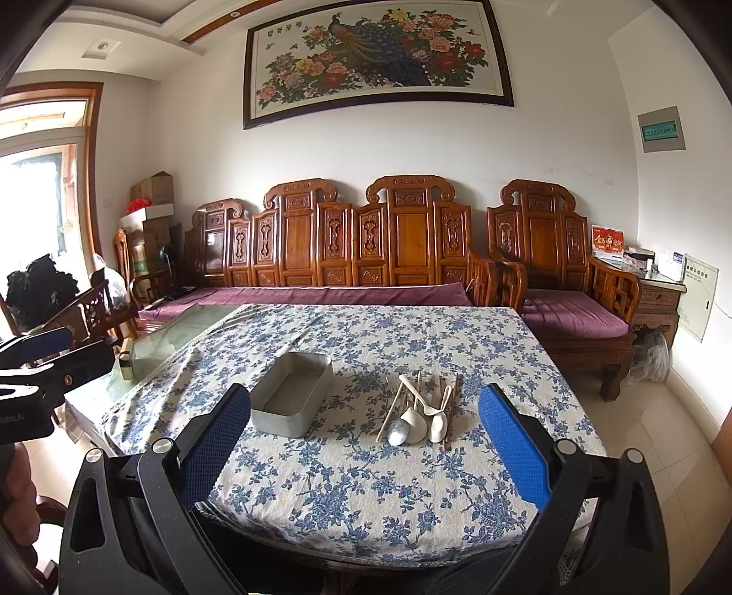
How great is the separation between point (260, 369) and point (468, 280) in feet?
4.115

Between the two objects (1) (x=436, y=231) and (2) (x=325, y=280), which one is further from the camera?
(2) (x=325, y=280)

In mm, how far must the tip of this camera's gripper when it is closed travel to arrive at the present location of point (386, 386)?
472

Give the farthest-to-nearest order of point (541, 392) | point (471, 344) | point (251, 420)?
1. point (471, 344)
2. point (541, 392)
3. point (251, 420)

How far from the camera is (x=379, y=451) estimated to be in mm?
415

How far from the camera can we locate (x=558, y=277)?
4.563 feet

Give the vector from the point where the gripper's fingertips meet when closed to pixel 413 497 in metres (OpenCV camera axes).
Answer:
(0.067, 0.225, 0.196)

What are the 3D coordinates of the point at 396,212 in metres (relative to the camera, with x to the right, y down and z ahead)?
(0.188, -0.564, 1.568)

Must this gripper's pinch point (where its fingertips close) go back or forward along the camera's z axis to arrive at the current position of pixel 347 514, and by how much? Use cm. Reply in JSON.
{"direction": "forward", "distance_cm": 17.4}

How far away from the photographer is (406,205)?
1.551 metres

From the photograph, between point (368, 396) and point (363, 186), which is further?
point (363, 186)

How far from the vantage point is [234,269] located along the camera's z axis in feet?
6.050

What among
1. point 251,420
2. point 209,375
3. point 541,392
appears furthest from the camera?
point 209,375

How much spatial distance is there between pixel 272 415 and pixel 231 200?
6.048 ft

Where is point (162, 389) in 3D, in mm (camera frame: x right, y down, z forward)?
(-513, 204, 559)

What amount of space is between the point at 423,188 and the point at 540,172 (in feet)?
2.548

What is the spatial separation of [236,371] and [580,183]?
206.3cm

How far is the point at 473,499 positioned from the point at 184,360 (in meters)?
0.788

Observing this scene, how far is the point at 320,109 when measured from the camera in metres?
1.460

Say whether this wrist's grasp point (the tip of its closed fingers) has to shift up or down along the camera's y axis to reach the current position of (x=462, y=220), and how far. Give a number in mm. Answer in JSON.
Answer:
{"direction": "up", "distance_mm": 545}

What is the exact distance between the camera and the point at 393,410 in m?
0.507

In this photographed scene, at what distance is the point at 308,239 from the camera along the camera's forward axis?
1704 millimetres

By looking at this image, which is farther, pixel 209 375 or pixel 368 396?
pixel 209 375

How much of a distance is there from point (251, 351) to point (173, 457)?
0.739 metres

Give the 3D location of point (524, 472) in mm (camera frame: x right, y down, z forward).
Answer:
(50, 51, 67)

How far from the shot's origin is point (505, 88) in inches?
46.04

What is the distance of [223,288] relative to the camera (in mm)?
1841
